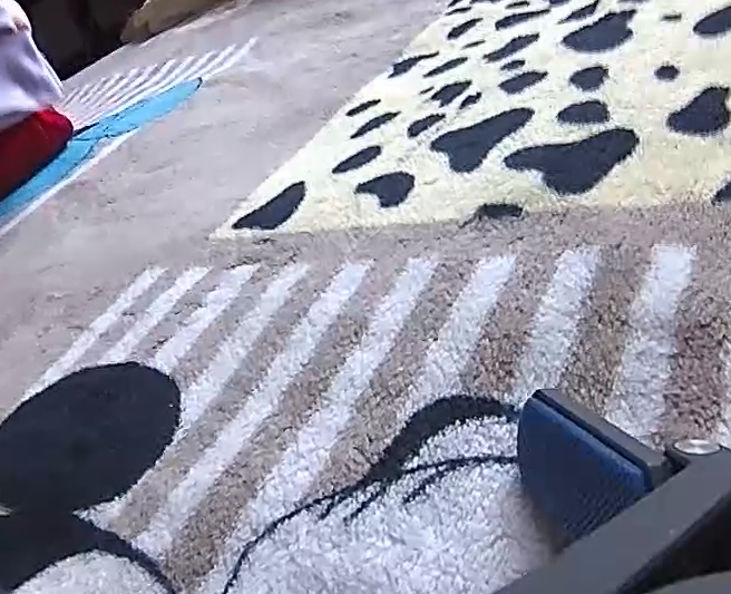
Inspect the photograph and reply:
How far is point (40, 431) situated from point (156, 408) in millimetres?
42

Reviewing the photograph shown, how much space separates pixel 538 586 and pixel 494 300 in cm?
13.5

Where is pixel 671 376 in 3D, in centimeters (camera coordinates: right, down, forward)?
(6.1, 1.7, 15.7)

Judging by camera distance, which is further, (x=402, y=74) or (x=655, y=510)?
(x=402, y=74)

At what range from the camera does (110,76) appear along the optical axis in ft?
2.29

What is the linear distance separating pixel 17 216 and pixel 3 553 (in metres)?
0.29

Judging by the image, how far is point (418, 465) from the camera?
0.17m

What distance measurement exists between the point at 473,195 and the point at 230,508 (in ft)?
0.40

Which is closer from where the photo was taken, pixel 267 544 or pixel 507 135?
pixel 267 544

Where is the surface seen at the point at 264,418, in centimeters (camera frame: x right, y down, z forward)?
(-2.4, 3.0, 19.9)

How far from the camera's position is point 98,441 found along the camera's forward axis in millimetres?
216

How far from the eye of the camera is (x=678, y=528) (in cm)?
7.9

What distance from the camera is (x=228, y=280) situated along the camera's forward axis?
0.27 m

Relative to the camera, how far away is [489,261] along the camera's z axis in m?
0.22

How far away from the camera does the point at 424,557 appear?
0.479ft

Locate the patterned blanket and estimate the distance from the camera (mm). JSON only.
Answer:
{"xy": [651, 68], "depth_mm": 270}

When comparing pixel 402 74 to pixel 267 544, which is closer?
pixel 267 544

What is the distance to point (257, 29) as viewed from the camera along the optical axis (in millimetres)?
602
